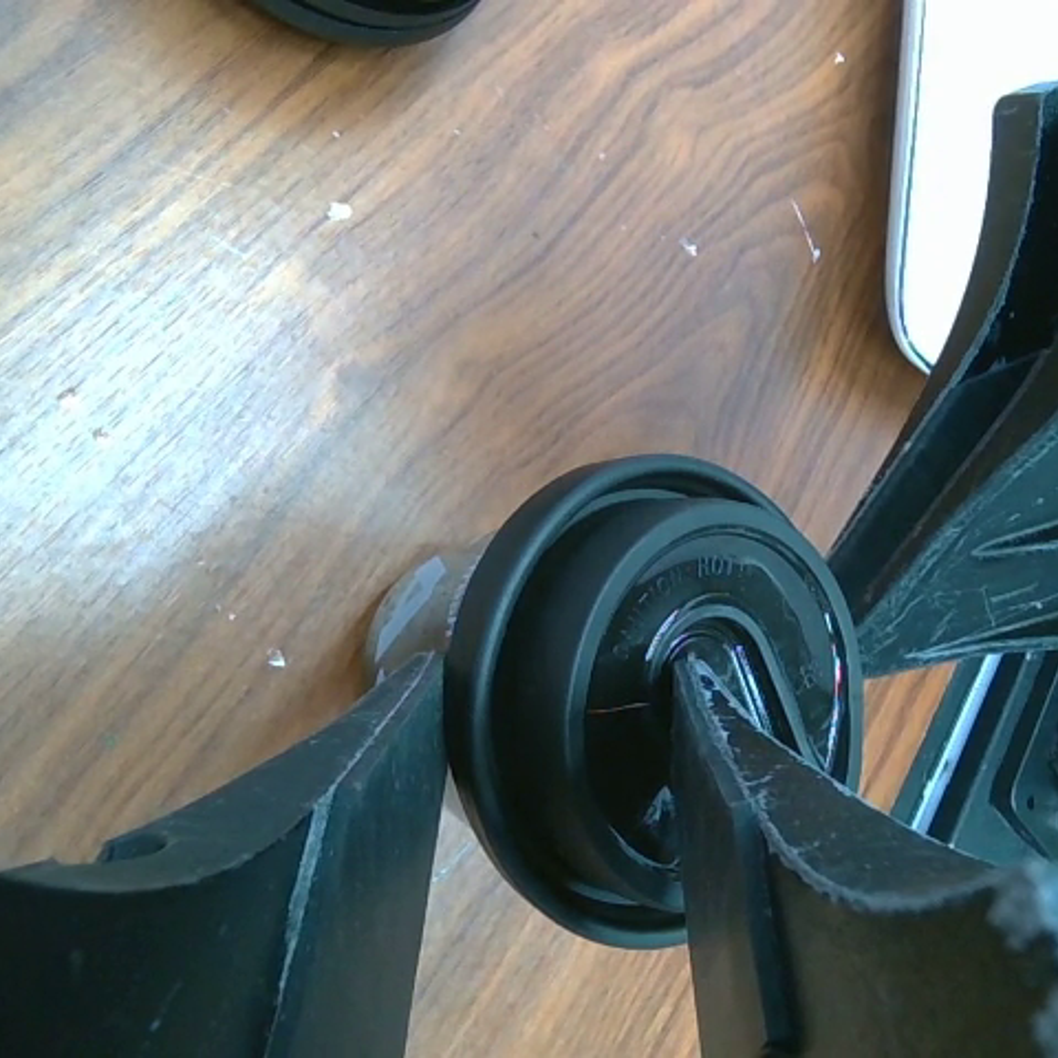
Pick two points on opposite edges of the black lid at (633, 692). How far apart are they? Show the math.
Real size ≈ 7.8 cm
Endpoints: (479, 834), (804, 536)
Size in the image = √((804 - 479)² + (834 - 536)²) = 441 px
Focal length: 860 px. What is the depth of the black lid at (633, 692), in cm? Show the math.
Distance = focal length × real size / size in the image = 860 × 7.8 / 441 = 15.2 cm
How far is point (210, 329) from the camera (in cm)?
20.4
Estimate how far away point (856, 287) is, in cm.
33.7
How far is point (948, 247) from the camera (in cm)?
32.6
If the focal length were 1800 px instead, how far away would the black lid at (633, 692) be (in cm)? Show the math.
Distance = focal length × real size / size in the image = 1800 × 7.8 / 441 = 31.8 cm
